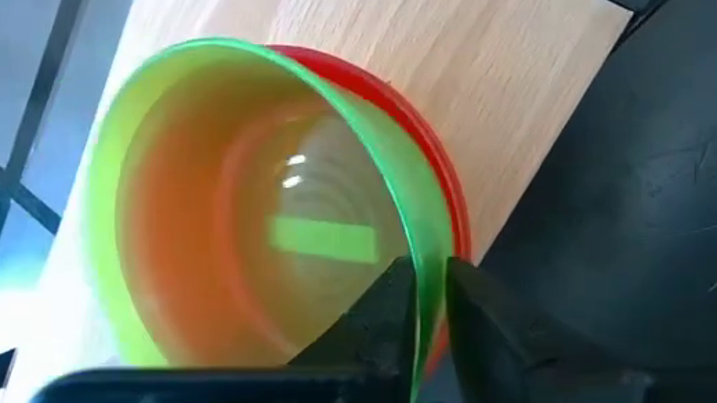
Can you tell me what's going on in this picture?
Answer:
A black gripper is at the rim of a see-through green bowl, with a red bowl behind it, over a pale wooden surface.
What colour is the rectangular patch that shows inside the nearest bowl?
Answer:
Bright green
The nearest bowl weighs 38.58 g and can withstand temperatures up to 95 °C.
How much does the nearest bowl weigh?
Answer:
The nearest bowl weighs 38.58 g.
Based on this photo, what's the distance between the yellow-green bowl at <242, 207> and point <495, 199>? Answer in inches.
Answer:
3.8
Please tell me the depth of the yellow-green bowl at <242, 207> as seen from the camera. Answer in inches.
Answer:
6.9
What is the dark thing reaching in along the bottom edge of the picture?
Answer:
It is a black robot-style gripper.
